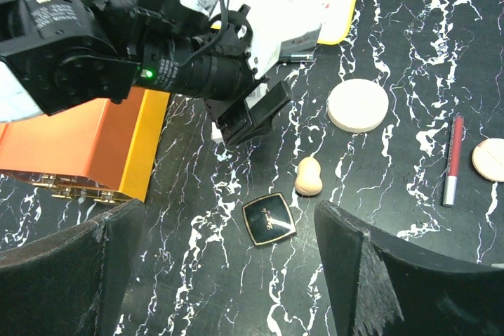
### To reach the red pencil at (452,160), which way would the compact at (269,219) need to slide across the image, right or left?
Right

### Given the red pencil at (452,160), is the compact at (269,219) down or up from it in the picture?
Down

### Would the gripper fingertips overshoot the compact at (269,219) given a forward move of 60 mm? (yes/no)
No

